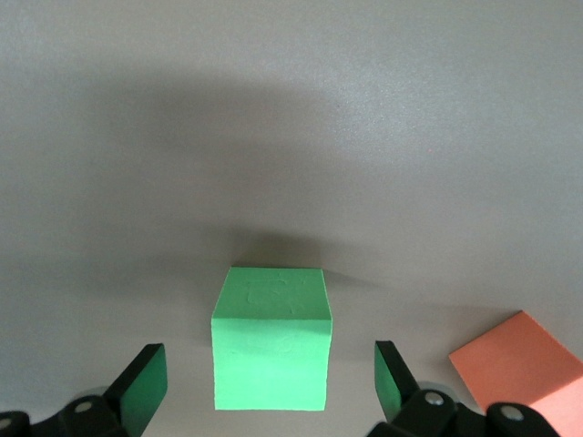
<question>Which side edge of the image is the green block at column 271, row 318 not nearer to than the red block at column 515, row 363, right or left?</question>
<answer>right</answer>
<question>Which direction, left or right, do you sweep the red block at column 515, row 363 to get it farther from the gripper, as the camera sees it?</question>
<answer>right</answer>
